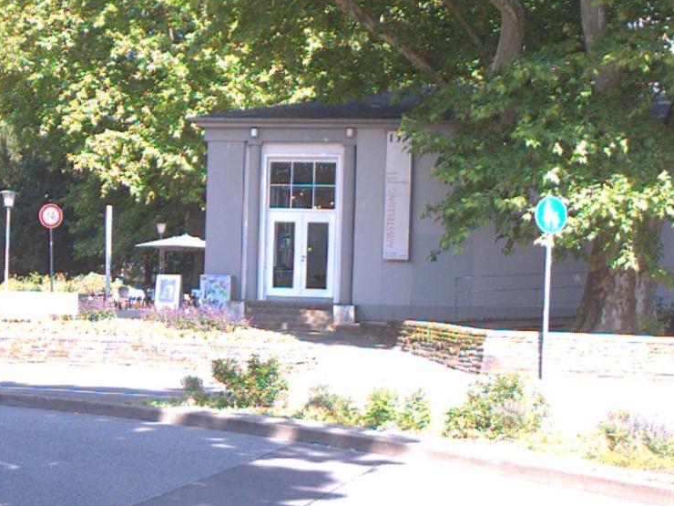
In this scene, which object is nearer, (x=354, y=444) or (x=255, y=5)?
(x=354, y=444)

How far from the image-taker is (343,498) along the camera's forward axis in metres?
11.3

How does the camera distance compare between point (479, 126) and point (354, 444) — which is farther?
point (479, 126)

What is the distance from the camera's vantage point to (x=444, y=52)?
35156mm

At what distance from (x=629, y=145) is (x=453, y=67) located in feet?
26.3

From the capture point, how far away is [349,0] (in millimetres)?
36257

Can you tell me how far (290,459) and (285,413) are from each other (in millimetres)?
2935

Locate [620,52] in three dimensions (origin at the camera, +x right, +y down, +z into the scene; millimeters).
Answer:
(5323, -3595, 28687)

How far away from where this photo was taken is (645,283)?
32.3 metres

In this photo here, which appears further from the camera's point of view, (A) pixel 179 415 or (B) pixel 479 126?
(B) pixel 479 126

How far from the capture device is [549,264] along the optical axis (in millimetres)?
37348

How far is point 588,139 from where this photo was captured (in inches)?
1157

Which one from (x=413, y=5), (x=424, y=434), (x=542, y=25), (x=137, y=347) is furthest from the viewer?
(x=413, y=5)

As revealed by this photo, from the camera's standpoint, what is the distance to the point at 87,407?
1832 cm

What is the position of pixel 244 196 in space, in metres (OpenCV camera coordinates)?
(-2.43, -1.40, 38.48)

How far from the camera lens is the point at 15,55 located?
174ft

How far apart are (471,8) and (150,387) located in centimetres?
2030

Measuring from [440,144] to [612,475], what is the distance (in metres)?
20.0

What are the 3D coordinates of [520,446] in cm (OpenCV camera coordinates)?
(168, 169, 1370)

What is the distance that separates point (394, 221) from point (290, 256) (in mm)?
8696

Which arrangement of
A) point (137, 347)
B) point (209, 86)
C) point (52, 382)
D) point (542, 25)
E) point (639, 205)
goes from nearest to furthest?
point (52, 382) < point (137, 347) < point (639, 205) < point (542, 25) < point (209, 86)

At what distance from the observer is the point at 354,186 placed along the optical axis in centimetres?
3803

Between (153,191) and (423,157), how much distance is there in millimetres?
34368
